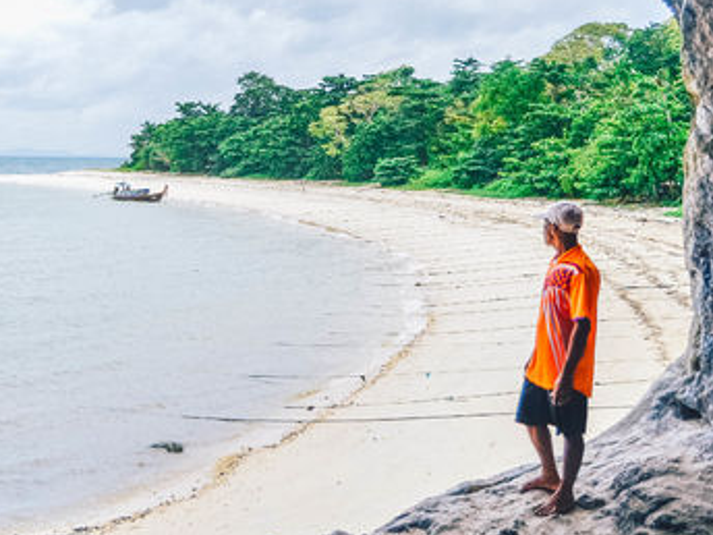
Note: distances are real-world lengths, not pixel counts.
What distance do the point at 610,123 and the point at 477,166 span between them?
1106cm

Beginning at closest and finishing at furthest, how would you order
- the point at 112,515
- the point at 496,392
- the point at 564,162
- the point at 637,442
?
the point at 637,442 → the point at 112,515 → the point at 496,392 → the point at 564,162

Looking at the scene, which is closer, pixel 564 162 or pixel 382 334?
pixel 382 334

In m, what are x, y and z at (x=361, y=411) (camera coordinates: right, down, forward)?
(0.05, 1.58, 10.09)

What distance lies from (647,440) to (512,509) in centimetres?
93

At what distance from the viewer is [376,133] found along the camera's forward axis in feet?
153

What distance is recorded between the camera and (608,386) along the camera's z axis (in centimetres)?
990

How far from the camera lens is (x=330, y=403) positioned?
10.8 meters

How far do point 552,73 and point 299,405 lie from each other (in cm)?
2826

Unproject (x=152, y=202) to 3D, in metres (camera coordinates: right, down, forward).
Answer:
(-11.64, -3.72, 50.95)

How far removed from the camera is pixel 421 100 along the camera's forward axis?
44981mm

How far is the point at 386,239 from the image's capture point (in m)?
28.0

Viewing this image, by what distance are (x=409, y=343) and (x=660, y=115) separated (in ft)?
50.0

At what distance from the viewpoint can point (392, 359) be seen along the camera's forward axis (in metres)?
12.6

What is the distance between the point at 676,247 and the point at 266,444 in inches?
504

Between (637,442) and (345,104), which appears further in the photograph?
(345,104)

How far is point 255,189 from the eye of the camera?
52095 millimetres

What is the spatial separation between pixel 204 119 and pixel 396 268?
4736 cm

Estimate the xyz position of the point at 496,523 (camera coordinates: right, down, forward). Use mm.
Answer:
(682, 1254, 4568)

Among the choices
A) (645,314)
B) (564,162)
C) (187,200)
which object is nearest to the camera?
(645,314)

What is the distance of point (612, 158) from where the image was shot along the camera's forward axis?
89.8 feet

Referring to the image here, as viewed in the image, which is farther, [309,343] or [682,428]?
[309,343]

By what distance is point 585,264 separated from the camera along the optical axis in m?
4.46
